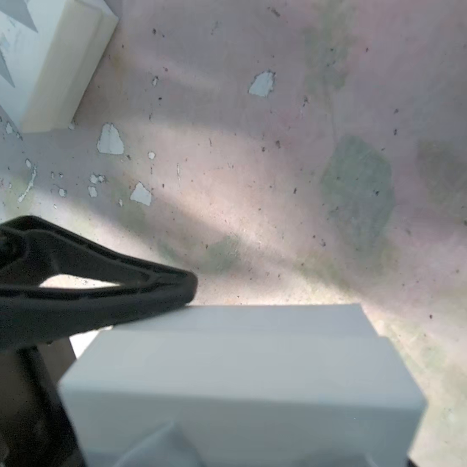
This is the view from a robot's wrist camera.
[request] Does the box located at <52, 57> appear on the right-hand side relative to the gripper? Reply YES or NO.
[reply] NO
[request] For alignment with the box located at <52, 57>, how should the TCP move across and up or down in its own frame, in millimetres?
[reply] You'd move 86mm left and 109mm up.
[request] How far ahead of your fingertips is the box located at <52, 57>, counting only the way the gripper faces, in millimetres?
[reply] Something like 100mm.
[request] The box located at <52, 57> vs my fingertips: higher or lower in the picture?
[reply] In the picture, the box located at <52, 57> appears higher than the fingertips.
